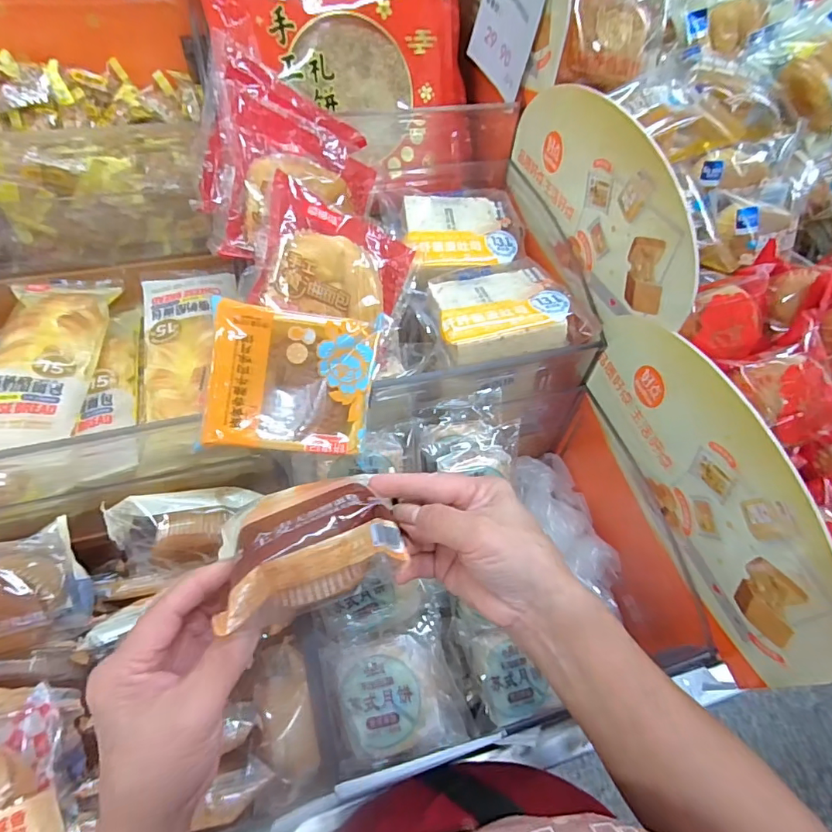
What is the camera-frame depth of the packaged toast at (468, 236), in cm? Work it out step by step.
Edge pixels: (403, 234), (518, 234)
True size across the line of sight ≈ 11.8 cm
Size in pixels = 518 − 403 = 115 px
Focal length ≈ 490 px
Depth = focal length × true size / size in pixels = 490 × 11.8 / 115 = 50.3 cm
